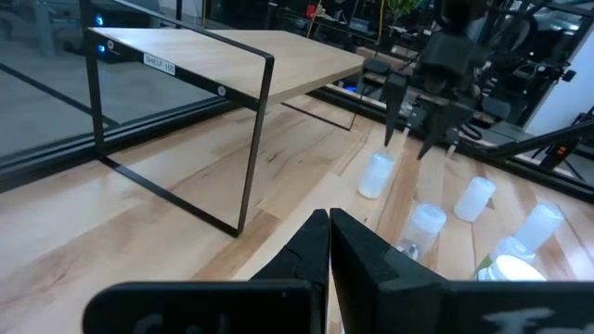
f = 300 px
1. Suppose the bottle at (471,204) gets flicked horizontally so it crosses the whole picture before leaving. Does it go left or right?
Left
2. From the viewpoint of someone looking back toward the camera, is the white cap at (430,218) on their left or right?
Left
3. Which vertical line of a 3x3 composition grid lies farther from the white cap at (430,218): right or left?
Left
